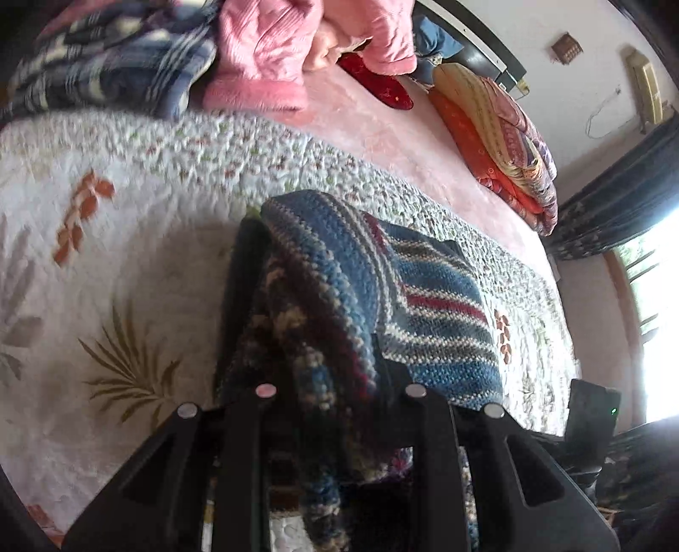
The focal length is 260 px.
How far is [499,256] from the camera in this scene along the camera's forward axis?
1.649 ft

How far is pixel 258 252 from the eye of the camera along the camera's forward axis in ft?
0.70

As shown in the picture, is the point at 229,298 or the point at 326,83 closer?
the point at 229,298

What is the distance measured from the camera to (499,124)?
21.78 inches

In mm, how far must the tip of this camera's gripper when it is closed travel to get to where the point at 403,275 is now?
96

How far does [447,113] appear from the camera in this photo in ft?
2.39

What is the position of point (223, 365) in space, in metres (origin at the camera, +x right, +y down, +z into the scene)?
(-0.088, 0.065, 0.175)

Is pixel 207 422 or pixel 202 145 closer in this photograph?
pixel 207 422

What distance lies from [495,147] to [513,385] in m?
0.62

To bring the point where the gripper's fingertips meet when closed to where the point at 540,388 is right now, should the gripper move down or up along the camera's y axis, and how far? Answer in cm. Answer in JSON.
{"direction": "down", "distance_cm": 20.3}

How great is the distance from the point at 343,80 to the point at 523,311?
0.70 m

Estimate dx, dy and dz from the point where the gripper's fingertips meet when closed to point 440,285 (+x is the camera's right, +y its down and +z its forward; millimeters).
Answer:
(86, -29, 81)

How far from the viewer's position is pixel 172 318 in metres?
0.17

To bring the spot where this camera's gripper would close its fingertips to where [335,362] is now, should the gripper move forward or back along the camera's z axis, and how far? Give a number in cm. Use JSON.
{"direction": "back", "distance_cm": 3.8}

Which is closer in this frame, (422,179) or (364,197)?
(364,197)

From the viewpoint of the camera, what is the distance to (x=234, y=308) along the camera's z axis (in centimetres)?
19.4

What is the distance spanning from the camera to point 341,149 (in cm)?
35.7

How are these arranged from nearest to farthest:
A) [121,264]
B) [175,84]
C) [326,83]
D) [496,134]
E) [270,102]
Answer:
1. [121,264]
2. [175,84]
3. [270,102]
4. [326,83]
5. [496,134]

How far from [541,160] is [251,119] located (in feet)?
2.55

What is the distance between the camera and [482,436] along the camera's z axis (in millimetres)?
61

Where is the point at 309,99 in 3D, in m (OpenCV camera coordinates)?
(-0.056, -0.324, 0.387)

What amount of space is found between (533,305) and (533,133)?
51.4cm

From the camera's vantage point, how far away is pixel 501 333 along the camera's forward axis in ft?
1.27

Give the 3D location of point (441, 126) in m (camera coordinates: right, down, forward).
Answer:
(0.334, -0.507, 0.711)

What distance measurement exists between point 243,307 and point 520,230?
84.6cm

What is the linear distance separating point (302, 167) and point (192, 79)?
0.597 feet

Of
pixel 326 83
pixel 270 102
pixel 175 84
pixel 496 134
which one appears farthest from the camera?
pixel 496 134
